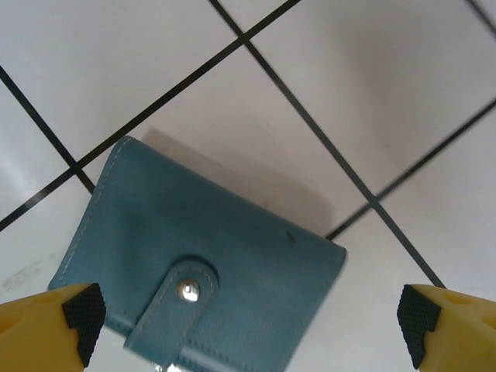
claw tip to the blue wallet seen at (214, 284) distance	0.034 meters
